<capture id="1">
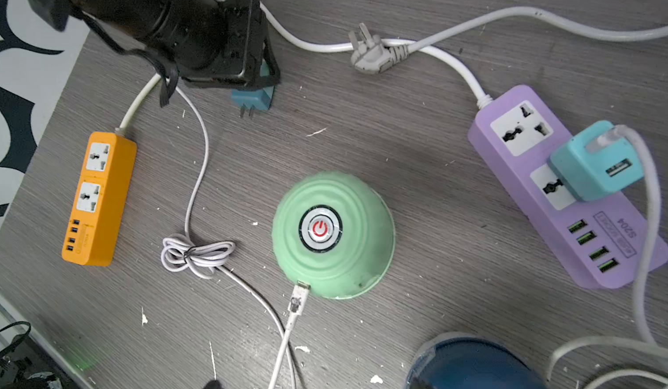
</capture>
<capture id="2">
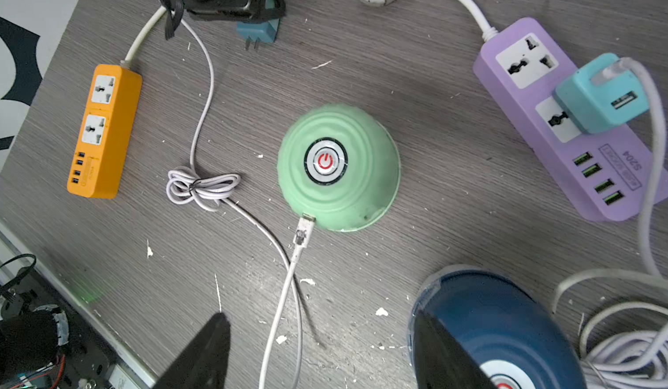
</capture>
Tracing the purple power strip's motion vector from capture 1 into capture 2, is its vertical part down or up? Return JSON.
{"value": "up"}
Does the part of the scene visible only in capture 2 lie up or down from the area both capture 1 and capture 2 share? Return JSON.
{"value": "down"}
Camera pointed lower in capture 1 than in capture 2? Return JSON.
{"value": "no"}
